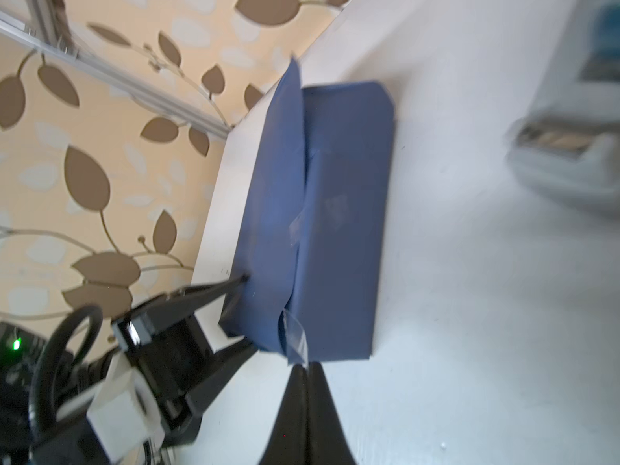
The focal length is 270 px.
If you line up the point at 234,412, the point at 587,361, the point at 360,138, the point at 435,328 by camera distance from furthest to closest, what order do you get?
1. the point at 234,412
2. the point at 360,138
3. the point at 435,328
4. the point at 587,361

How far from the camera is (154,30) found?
517 millimetres

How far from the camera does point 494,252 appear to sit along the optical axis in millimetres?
152

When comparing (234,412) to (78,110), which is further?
(78,110)

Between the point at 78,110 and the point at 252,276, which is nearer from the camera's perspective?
the point at 252,276

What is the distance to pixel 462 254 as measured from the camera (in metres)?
0.165

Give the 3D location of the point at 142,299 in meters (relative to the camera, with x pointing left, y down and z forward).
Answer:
(0.436, 0.162, 0.684)

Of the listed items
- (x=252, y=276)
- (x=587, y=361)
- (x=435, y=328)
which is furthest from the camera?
(x=252, y=276)

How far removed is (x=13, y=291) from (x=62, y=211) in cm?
17.5

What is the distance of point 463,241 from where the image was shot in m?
0.166

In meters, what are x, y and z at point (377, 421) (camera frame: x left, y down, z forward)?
(-0.046, 0.121, 0.184)

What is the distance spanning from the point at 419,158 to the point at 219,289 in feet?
0.637

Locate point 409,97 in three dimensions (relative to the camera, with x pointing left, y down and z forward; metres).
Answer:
(-0.088, -0.112, 0.232)

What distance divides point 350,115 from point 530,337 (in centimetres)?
16.8

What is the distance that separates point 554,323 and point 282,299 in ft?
0.464

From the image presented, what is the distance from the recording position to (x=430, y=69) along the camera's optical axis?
8.74 inches

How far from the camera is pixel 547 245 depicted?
0.439ft

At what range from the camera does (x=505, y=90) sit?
6.61 inches

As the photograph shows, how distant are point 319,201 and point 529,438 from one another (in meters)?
0.155

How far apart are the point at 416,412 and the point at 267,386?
7.24 inches

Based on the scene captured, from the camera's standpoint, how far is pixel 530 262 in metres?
0.138

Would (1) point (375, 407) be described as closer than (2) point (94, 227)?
Yes

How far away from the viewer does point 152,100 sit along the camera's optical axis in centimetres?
70.0
